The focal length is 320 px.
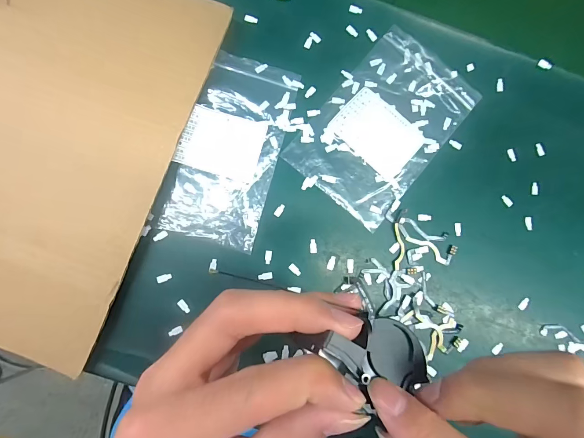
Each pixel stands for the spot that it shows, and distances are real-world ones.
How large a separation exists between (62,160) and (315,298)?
24.3cm

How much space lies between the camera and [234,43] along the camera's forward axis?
27.3cm

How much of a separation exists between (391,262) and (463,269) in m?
0.06

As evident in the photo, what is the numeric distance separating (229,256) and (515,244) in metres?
0.24

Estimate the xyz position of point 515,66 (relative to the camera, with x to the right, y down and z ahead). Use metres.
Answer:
(0.195, -0.133, 0.280)

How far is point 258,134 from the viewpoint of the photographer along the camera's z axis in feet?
0.86

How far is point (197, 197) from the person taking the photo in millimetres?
256

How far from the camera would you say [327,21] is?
277 mm

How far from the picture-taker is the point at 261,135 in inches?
10.31

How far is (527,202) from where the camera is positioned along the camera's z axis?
0.28 metres

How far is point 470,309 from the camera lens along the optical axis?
26.2 cm

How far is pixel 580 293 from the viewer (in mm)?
269

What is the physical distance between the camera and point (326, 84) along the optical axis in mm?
274

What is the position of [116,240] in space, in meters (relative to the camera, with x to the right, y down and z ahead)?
(-0.128, 0.016, 0.234)

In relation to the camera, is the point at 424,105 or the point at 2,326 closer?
the point at 2,326

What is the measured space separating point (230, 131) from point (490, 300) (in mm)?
254

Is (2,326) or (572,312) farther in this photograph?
(572,312)

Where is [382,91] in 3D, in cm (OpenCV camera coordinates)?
(7.9, -11.1, 27.8)

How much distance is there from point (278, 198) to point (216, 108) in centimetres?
9.0

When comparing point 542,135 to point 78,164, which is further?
point 542,135

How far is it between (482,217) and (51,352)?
0.35m
